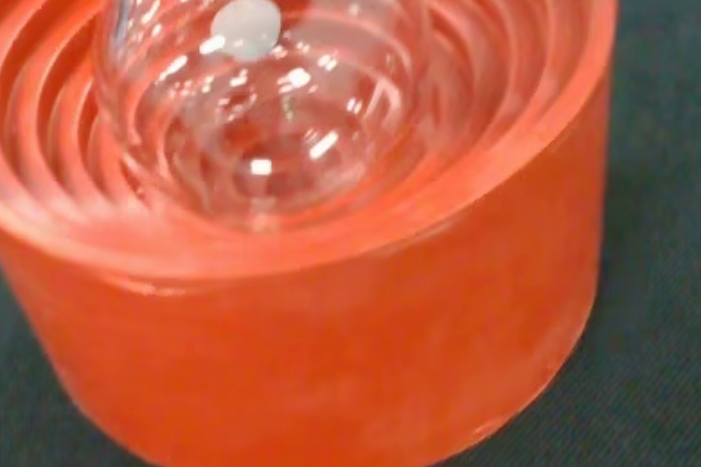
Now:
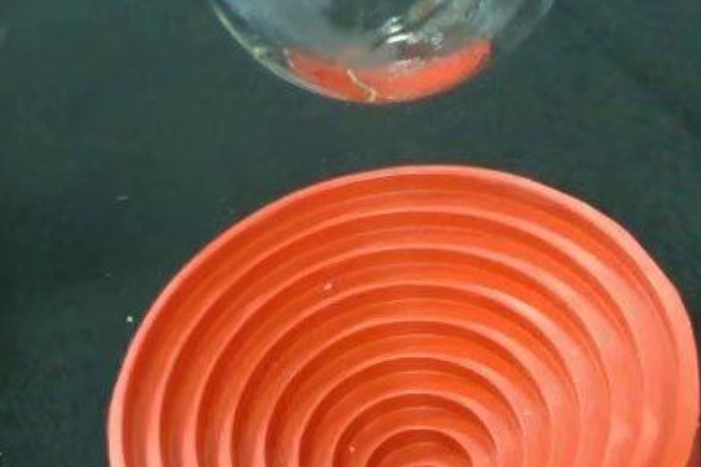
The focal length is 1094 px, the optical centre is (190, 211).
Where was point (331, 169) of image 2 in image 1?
out of view
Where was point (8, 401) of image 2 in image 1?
out of view
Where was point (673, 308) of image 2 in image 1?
out of view
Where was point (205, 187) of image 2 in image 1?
out of view
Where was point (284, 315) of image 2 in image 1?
out of view
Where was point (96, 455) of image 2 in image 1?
out of view
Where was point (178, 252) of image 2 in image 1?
out of view
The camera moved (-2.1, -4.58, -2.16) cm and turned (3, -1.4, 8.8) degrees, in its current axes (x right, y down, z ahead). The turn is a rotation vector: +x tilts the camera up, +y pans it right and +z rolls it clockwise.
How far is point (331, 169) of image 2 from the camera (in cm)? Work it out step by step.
Match in image 1: out of view, so can't triangulate
Estimated depth ≈ 28.4 cm
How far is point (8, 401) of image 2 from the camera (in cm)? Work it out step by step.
Match in image 1: out of view, so can't triangulate
Estimated depth ≈ 26.5 cm
